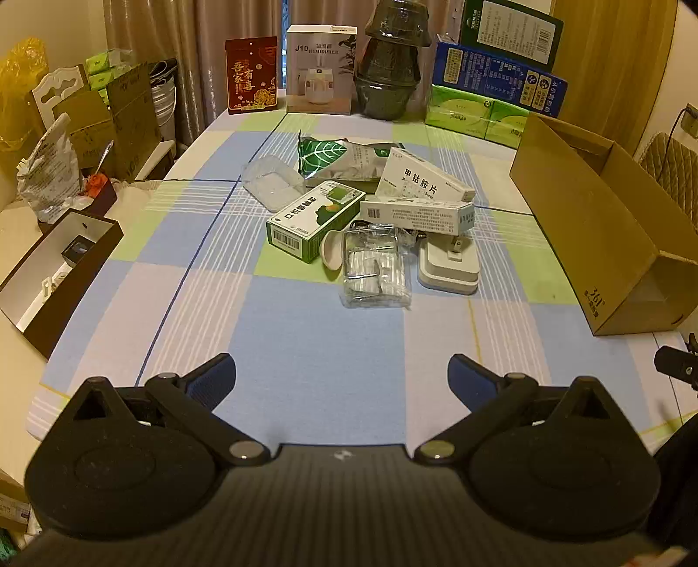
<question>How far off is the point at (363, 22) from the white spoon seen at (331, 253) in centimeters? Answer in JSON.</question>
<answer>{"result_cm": 144}</answer>
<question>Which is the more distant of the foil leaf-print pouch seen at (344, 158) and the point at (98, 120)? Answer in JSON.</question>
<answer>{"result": "point at (98, 120)"}</answer>
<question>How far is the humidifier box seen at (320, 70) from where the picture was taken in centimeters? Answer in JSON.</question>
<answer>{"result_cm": 53}</answer>
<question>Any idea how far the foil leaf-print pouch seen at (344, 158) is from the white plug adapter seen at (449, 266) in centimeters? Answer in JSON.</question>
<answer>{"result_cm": 19}</answer>
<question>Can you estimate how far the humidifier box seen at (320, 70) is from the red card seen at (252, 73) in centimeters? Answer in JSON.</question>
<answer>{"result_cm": 13}</answer>
